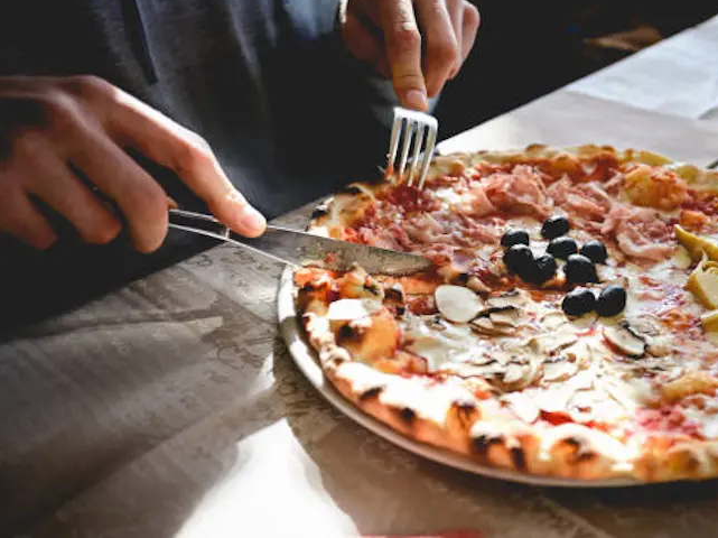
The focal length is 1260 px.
Q: How wide do my fingers need to spread to hold the knife at (304, 247) (millimetres)? Roughly is fine.
A: The width of the knife at (304, 247) is 17 mm.
Q: Identify the one closer to the camera: the pizza crust at (577, 441) or the pizza at (594, 315).
A: Measured from the camera, the closer of the pizza crust at (577, 441) and the pizza at (594, 315) is the pizza crust.
Q: From the camera, how far is the knife at (304, 247) (millimetres)? Roughly is fine.
A: Measured from the camera, the knife at (304, 247) is 671 mm away.
Q: Distance of the white plate at (382, 428) from the lens (millimetres)? Roughly is fine.
A: The white plate at (382, 428) is at a depth of 585 mm.
